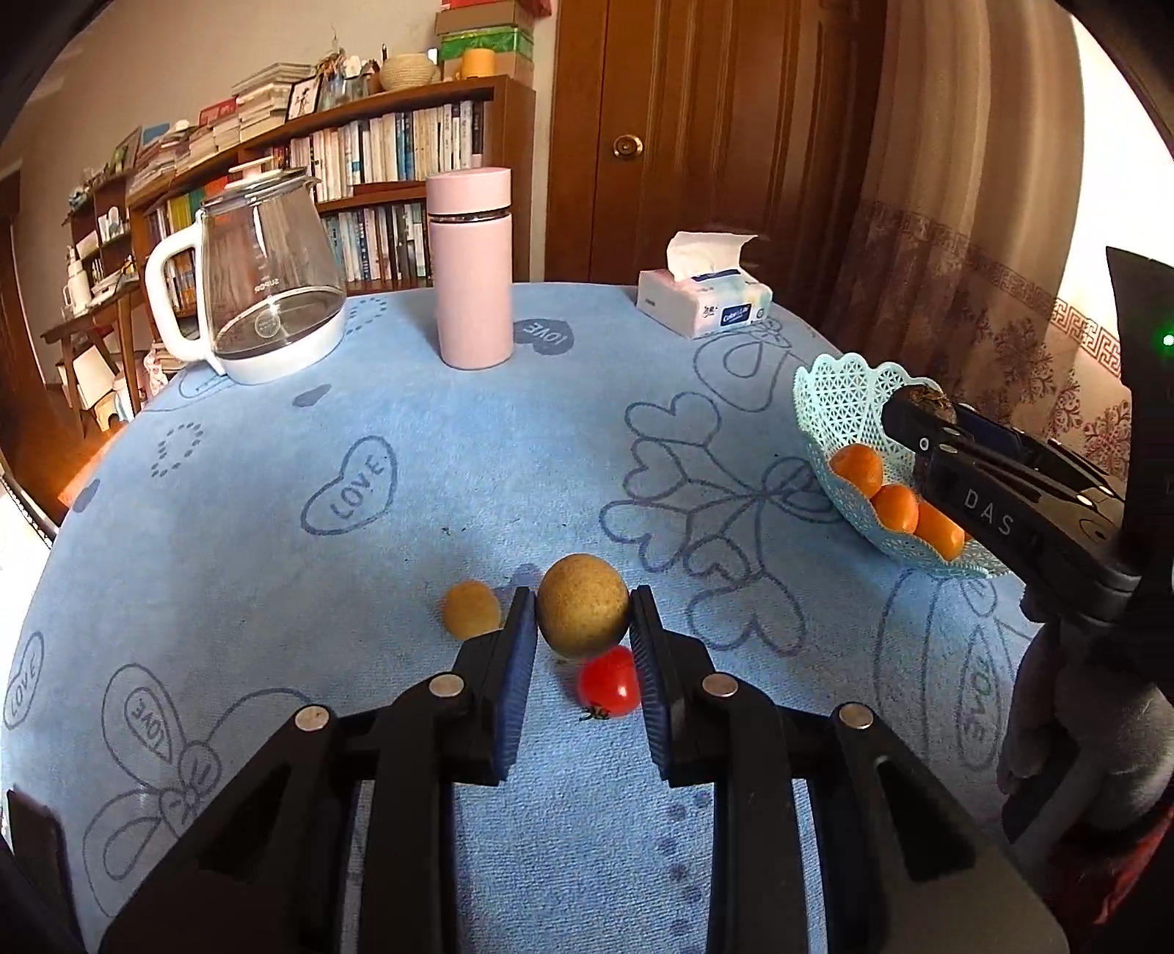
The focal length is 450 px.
### Work out whether the tissue pack at column 703, row 293 or the red tomato at column 609, row 690 is the more distant one. Answer in a sentence.
Between the tissue pack at column 703, row 293 and the red tomato at column 609, row 690, the greater distance from the camera belongs to the tissue pack.

### So how far away from us is the pink tumbler at column 470, row 227 in this picture, in centimeters? Answer in a sentence.
The depth of the pink tumbler at column 470, row 227 is 27.8 centimeters.

### What would you say the width of the yellow-brown round fruit at column 580, row 594 is, in centimeters? Answer in a sentence.
Edge to edge, the yellow-brown round fruit at column 580, row 594 spans 2.3 centimeters.

### How far off is the red tomato at column 609, row 690 from the pale green lattice basket at column 841, row 395, in centimeters? Answer in a sentence.
The estimated distance from the red tomato at column 609, row 690 to the pale green lattice basket at column 841, row 395 is 29.3 centimeters.

